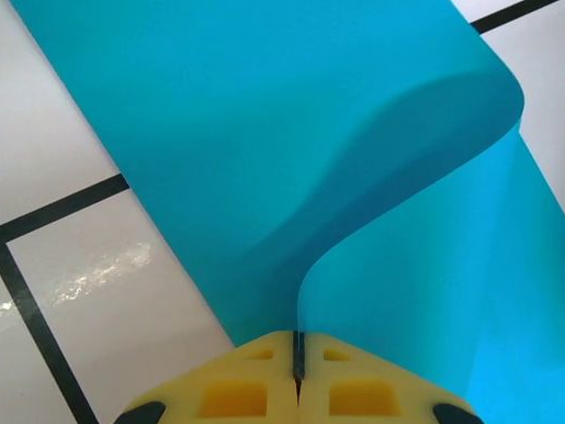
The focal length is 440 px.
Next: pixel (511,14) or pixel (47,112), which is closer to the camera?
Closer: pixel (47,112)
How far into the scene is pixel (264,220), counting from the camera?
Around 106 mm.
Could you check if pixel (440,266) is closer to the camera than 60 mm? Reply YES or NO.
NO.
